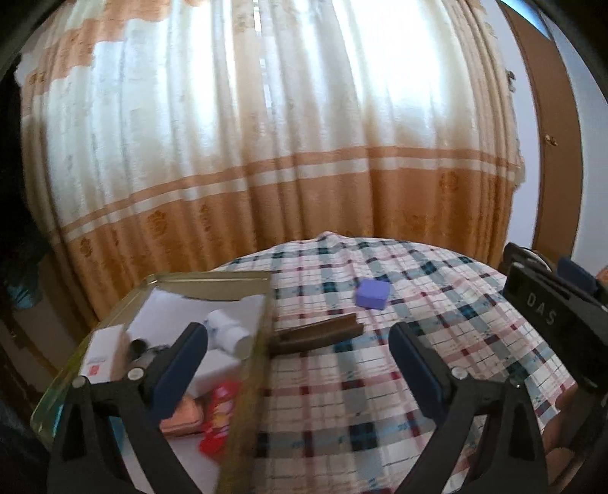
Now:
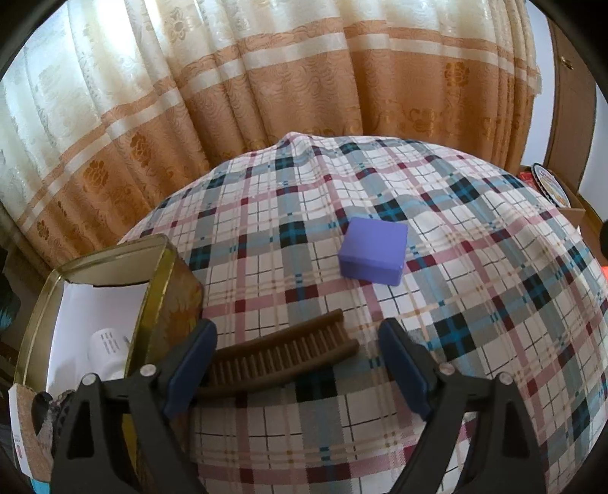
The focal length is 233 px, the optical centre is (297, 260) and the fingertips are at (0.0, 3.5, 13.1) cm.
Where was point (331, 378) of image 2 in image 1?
[351, 343]
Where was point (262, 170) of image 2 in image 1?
[309, 253]
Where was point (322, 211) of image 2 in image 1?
[346, 278]
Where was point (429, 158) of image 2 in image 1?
[410, 251]
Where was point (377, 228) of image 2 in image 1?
[375, 283]
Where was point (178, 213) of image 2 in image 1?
[252, 268]
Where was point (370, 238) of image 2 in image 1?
[371, 287]
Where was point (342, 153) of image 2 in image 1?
[358, 248]
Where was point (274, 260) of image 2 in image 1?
[320, 298]
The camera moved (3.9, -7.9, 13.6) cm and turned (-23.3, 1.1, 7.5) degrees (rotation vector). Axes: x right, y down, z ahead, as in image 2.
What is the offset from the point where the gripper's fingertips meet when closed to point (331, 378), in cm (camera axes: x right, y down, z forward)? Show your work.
Same point in image 1: (351, 343)
Lens distortion: large, but it has little effect on this depth
With the camera's turn undone = (351, 343) rotated by (23.3, -1.1, -7.5) degrees = (347, 238)
Disparity in y = 238 - 378 = -140 px
Pixels from centre = 238 - 260 = -22 px
Depth = (focal length × move down - pixels from centre × move ahead) / disparity = (233 × (-7.9) - (-22) × 13.6) / (-140) = (-1840.7 - (-299.2)) / (-140) = -1541.5 / (-140) = 11.0 cm
Right of the camera ≈ 1.8 cm
Down from the camera ≈ 6.2 cm
Offset = (right, down, depth) - fingertips = (1.8, 6.2, 11.0) - (0.0, 3.5, 13.1) = (1.8, 2.7, -2.1) cm
Between the fingers? no
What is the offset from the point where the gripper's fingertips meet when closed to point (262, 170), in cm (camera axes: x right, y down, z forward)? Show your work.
Same point in image 1: (309, 253)
Lens distortion: small
With the camera's turn undone = (309, 253) rotated by (23.3, -1.1, -7.5) degrees = (298, 150)
Disparity in x = 298 - 262 = 36 px
Pixels from centre = 298 - 297 = 1 px
Depth = (focal length × move right - pixels from centre × move ahead) / disparity = (233 × 3.9 - 1 × 13.6) / 36 = (908.7 - 13.6) / 36 = 895.1 / 36 = 24.9 cm
Right of the camera ≈ -4.0 cm
Down from the camera ≈ -10.2 cm
Offset = (right, down, depth) - fingertips = (-4.0, -10.2, 24.9) - (0.0, 3.5, 13.1) = (-4.0, -13.7, 11.8) cm
Between the fingers? no
